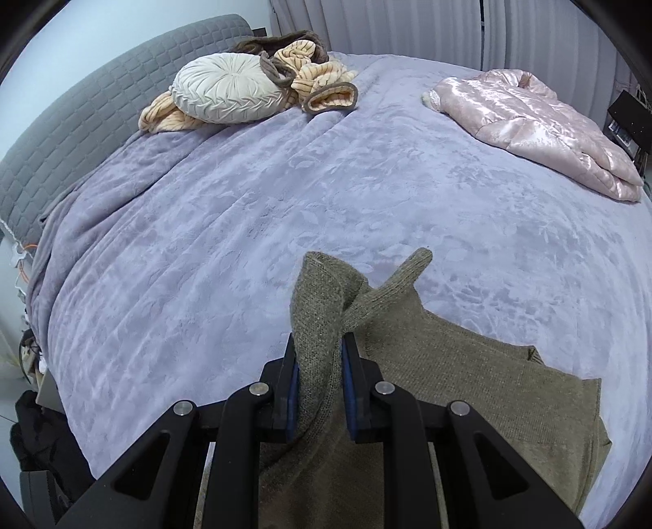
Of the two, the olive-grey knitted sweater at (x=469, y=391) and the point at (x=332, y=214), the one nearest the camera is the olive-grey knitted sweater at (x=469, y=391).
Relative to the camera, the point at (x=135, y=172) sits at a depth of 0.51 m.
Between the round cream cushion at (x=228, y=88) and the point at (x=298, y=231), the one lying at greater depth is the round cream cushion at (x=228, y=88).
The camera sees the lilac bedspread at (x=245, y=228) at a depth of 0.32 m.
As far as I can tell, the point at (x=422, y=101) is 0.48 m from the camera.
The depth at the point at (x=288, y=159) is 0.39 m.
